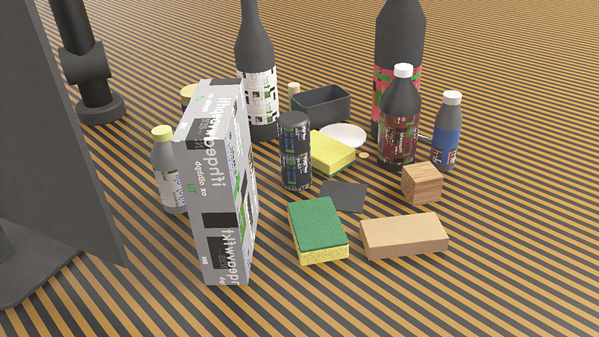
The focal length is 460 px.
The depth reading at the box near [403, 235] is 65.8cm.
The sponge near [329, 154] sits 83.2cm from the camera.
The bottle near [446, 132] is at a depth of 78.0cm.
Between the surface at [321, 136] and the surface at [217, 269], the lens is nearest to the surface at [217, 269].
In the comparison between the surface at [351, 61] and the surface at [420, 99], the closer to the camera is the surface at [420, 99].
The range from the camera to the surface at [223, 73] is 123.8cm.
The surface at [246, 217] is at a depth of 63.0cm.
